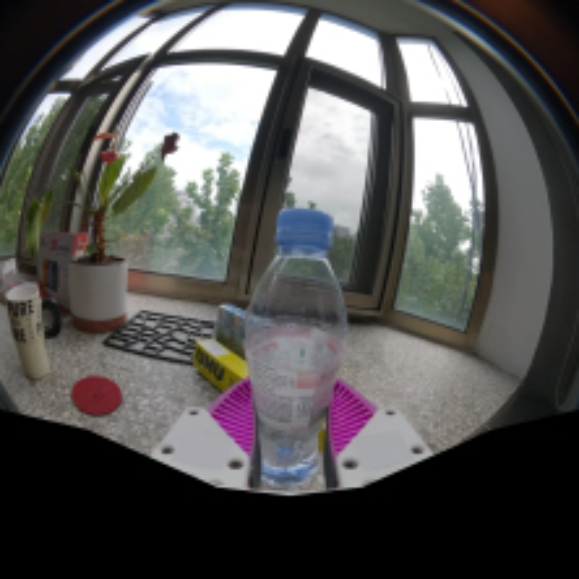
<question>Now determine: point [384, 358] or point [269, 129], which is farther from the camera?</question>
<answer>point [269, 129]</answer>
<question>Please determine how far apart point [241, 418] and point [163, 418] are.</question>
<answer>approx. 8.4in</answer>
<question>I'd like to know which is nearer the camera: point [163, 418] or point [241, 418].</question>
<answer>point [241, 418]</answer>
